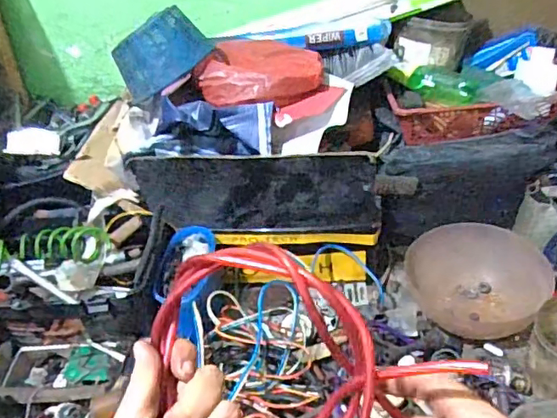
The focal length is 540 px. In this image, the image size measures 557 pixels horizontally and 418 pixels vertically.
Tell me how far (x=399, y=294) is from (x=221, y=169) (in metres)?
0.429

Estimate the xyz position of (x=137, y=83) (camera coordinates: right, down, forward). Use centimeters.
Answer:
(-24.6, -21.8, 94.7)

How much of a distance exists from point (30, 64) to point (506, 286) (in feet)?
3.499

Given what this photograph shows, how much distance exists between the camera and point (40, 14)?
1.140 m

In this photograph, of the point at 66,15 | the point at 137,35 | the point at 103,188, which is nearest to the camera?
the point at 137,35

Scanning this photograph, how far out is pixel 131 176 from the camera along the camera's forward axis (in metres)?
0.937

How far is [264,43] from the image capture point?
103.9 cm

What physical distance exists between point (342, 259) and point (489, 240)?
0.278m

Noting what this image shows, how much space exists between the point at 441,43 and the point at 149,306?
72.3 centimetres

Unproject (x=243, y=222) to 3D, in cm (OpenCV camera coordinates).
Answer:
(-6.6, 2.5, 101.4)

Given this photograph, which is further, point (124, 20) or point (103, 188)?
point (124, 20)

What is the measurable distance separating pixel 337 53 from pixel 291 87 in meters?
0.196

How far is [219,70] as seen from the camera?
950mm

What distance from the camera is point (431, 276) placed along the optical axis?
105.6 cm

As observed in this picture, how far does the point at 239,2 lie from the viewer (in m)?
1.184

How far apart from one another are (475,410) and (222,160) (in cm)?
69.9

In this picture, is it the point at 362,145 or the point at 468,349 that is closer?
the point at 468,349

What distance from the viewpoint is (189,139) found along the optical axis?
0.923 m

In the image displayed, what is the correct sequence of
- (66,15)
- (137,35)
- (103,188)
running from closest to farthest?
(137,35), (103,188), (66,15)

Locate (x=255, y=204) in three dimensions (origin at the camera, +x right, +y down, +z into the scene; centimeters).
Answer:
(-4.2, -0.8, 98.3)

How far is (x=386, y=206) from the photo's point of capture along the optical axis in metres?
1.074

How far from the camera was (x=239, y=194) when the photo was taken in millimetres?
980
